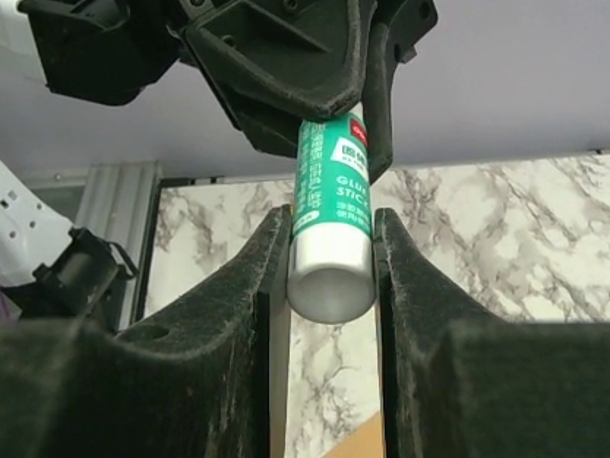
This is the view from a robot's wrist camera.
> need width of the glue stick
0.018 metres.
